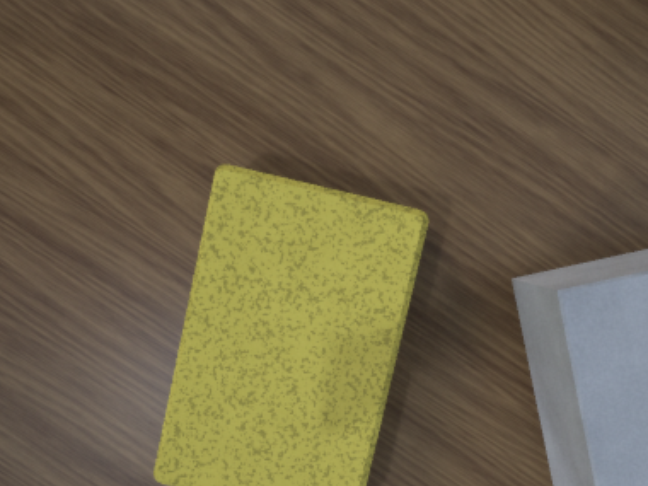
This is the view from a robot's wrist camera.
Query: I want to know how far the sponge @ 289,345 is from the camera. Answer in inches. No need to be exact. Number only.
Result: 8
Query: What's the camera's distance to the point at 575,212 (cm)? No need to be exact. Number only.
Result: 22
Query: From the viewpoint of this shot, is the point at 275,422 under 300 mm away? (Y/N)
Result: Y.
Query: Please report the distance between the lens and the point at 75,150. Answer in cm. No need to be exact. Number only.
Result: 24
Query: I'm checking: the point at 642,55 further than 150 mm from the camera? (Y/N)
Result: Y.
